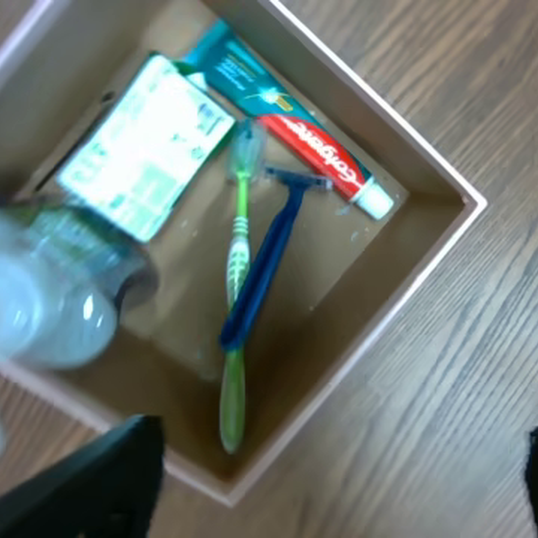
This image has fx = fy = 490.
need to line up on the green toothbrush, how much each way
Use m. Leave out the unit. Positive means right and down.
[-0.053, -0.020]
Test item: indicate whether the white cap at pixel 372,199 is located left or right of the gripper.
right
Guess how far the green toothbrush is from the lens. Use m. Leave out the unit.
0.273
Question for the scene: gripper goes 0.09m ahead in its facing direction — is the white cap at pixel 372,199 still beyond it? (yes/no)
Yes
